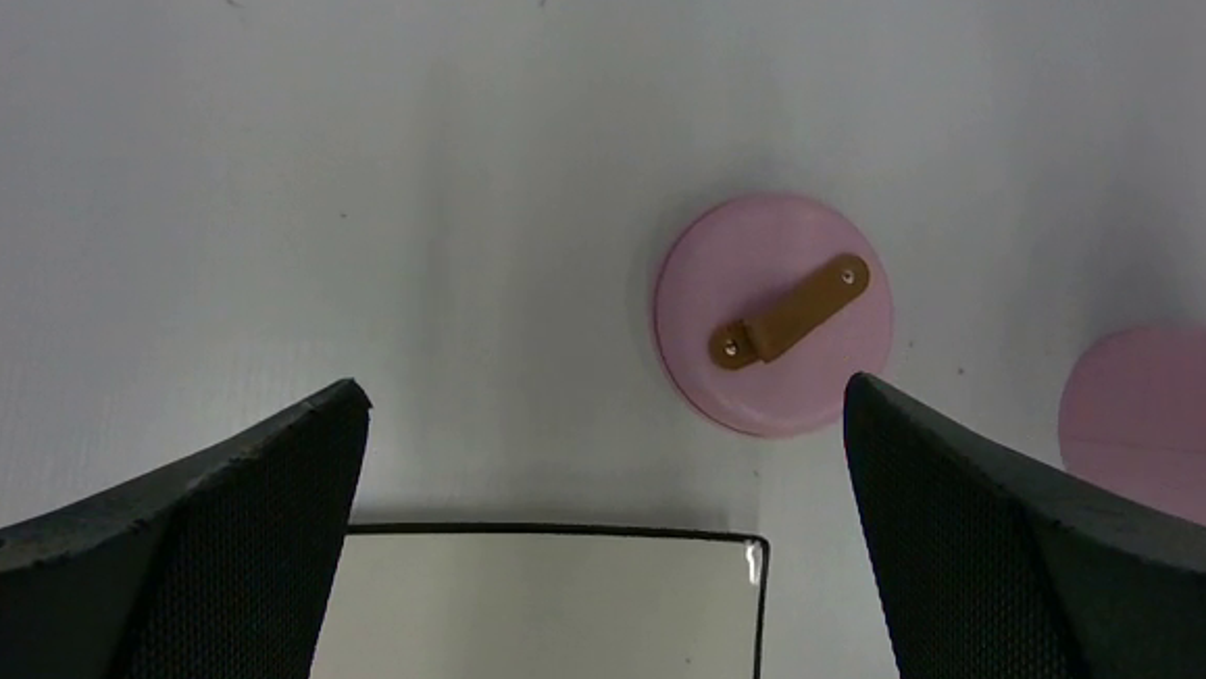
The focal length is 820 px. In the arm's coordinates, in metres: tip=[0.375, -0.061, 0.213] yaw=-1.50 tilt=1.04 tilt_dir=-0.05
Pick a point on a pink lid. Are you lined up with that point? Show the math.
Pink lid: at (752, 246)
Going straight down, the gripper lands at: (506, 407)
Offset right in the image ≈ 0.102 m
Offset up in the image ≈ 0.067 m
Image right, in the arm's axes = (cos(yaw), sin(yaw)) = (cos(-1.50), sin(-1.50)) = (0.071, -0.997)
Image up, in the arm's axes = (-sin(yaw), cos(yaw)) = (0.997, 0.071)
Move = offset right * image right + offset up * image up = 0.102 * (0.071, -0.997) + 0.067 * (0.997, 0.071) = (0.074, -0.097) m
Target = tip + move = (0.375, -0.061) + (0.074, -0.097) = (0.449, -0.158) m
Length of the move = sqrt(0.074^2 + (-0.097)^2) = 0.122 m
Lined up (within 0.02 m)? 0.122 >= 0.02, so no
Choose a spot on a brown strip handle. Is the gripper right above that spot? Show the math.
Brown strip handle: at (752, 340)
Going straight down, the gripper lands at: (506, 407)
Offset right in the image ≈ 0.097 m
Offset up in the image ≈ 0.026 m
Image right, in the arm's axes = (cos(yaw), sin(yaw)) = (cos(-1.50), sin(-1.50)) = (0.071, -0.997)
Image up, in the arm's axes = (-sin(yaw), cos(yaw)) = (0.997, 0.071)
Move = offset right * image right + offset up * image up = 0.097 * (0.071, -0.997) + 0.026 * (0.997, 0.071) = (0.033, -0.095) m
Target = tip + move = (0.375, -0.061) + (0.033, -0.095) = (0.408, -0.156) m
Length of the move = sqrt(0.033^2 + (-0.095)^2) = 0.101 m
Lined up (within 0.02 m)? 0.101 >= 0.02, so no
